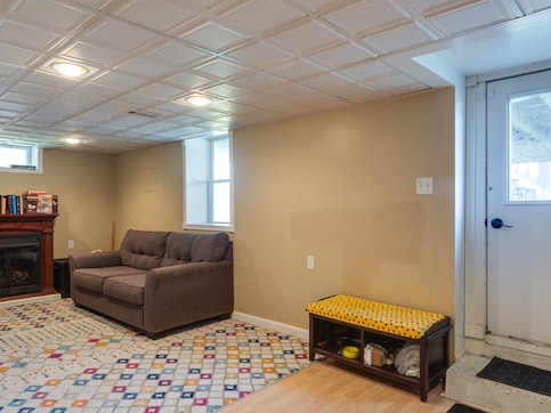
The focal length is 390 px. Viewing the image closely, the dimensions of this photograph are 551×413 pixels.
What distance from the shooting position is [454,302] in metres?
2.82

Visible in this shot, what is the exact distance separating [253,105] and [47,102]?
5.51 feet

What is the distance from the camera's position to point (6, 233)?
467 centimetres

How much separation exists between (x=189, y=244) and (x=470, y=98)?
3026mm

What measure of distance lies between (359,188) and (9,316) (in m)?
4.07

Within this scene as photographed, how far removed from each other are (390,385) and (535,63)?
2.41 m

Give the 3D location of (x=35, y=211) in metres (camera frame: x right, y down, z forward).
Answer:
(-3.16, 0.07, 4.96)

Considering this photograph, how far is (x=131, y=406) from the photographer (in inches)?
92.8

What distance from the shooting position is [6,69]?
233 cm

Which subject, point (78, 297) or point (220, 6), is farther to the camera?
point (78, 297)

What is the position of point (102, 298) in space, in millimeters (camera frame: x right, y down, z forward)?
(-1879, 994, 4106)

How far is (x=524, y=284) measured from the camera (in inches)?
111

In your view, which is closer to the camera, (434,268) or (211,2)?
(211,2)

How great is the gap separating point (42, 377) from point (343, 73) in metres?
2.99

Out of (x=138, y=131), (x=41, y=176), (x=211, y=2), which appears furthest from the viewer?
(x=41, y=176)

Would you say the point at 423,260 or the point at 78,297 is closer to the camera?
the point at 423,260

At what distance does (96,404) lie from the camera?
2.37 m

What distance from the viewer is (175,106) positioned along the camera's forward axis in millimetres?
3284

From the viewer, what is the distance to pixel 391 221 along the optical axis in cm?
311

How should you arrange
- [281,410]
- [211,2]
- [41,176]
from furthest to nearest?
[41,176] > [281,410] > [211,2]

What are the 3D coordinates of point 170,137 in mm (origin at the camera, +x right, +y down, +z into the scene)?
(-1284, -839, 4684)

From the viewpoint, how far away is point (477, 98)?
9.80ft

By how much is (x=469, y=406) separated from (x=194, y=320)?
2.44 meters
